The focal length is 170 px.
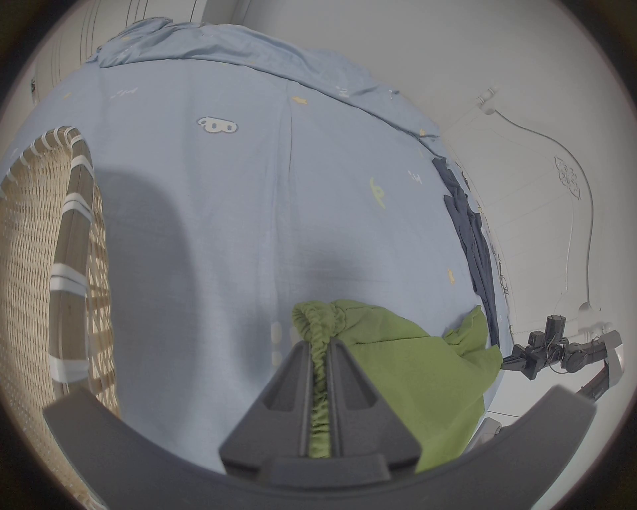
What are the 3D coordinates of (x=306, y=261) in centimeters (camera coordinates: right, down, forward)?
(-1.1, 0.6, 15.6)

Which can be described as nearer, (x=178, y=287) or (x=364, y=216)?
(x=178, y=287)

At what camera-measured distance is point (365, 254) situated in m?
0.193

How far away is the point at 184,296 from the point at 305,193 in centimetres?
15.1

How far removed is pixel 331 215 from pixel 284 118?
0.587ft

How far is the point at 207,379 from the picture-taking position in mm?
90

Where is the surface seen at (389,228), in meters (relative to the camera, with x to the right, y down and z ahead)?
(0.103, -0.038, 0.233)

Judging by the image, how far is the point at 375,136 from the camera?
339 mm

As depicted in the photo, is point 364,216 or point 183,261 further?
point 364,216

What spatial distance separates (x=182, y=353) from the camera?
8.8cm

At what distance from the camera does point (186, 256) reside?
0.363 feet

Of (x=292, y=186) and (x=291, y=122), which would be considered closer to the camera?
(x=292, y=186)

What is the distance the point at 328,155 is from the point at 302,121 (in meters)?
0.081

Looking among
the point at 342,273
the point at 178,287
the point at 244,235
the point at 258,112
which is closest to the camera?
the point at 178,287

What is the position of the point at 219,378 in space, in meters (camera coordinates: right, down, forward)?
(-0.070, 0.087, 0.094)

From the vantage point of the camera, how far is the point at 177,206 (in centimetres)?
11.7

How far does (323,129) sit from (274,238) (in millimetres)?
225

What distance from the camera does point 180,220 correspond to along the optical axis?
4.53 inches

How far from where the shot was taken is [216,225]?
0.423 ft

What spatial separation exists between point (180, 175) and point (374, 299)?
232 millimetres

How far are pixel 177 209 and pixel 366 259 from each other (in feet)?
0.631

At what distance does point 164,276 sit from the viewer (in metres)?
0.098

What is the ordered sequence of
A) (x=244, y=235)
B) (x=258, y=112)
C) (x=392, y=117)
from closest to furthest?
(x=244, y=235) → (x=258, y=112) → (x=392, y=117)
